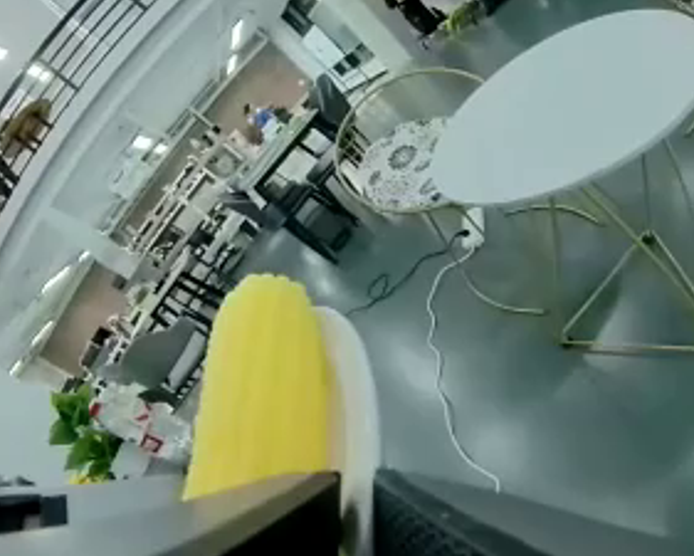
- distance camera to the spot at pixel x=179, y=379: 195.9 centimeters
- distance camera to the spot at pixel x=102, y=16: 359.6 centimeters
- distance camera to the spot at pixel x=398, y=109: 371.7 centimeters
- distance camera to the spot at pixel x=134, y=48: 377.6 centimeters
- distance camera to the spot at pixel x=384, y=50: 476.8 centimeters
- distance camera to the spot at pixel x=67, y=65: 367.9 centimeters
